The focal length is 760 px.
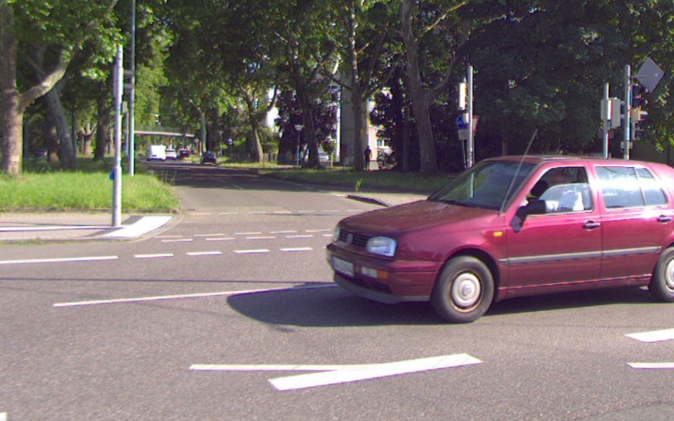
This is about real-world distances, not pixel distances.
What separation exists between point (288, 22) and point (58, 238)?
114ft

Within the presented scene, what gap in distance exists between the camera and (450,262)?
720 centimetres

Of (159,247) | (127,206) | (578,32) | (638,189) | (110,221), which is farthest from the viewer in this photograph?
(578,32)

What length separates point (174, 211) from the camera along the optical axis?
58.4 feet

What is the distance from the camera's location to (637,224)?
7.18 metres

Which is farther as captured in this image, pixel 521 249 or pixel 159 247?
pixel 159 247

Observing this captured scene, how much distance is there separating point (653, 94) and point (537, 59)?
4.86 meters

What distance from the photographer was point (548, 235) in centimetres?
677

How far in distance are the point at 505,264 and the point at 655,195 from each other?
216cm

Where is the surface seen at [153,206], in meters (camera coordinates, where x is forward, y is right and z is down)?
(18.67, -4.33, -0.12)

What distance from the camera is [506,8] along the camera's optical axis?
113ft

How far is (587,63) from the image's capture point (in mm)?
29609

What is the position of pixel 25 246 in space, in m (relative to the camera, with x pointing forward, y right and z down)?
(11.19, -4.34, 0.46)

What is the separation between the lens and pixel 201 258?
9.92 meters

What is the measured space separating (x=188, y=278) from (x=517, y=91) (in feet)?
79.6

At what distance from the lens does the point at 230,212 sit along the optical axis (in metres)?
17.7

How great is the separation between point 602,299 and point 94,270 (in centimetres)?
557

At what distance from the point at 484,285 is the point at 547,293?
624 millimetres

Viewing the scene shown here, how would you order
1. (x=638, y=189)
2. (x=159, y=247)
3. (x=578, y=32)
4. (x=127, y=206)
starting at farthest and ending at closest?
(x=578, y=32), (x=127, y=206), (x=159, y=247), (x=638, y=189)

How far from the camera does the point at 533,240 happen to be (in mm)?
6791

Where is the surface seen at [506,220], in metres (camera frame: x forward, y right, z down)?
(6.80, 1.54, 0.09)

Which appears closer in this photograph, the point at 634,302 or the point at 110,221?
the point at 634,302

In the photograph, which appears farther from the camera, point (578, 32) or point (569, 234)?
point (578, 32)
